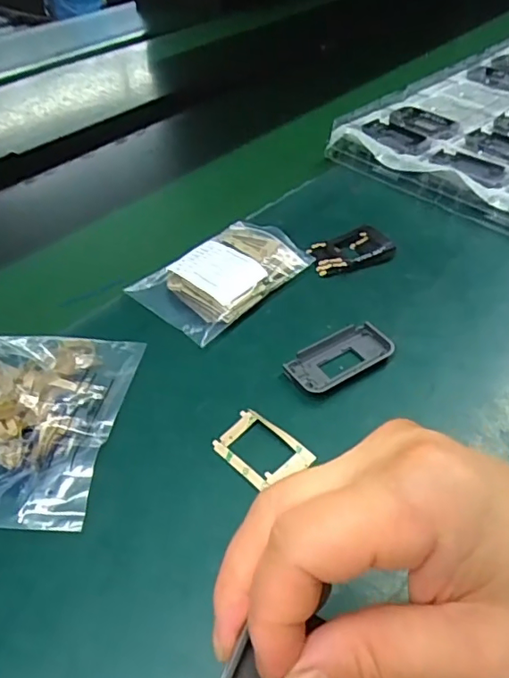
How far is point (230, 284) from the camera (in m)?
0.424
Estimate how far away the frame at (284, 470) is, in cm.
32.4
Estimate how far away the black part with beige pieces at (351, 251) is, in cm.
46.7
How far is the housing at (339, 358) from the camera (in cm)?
37.5
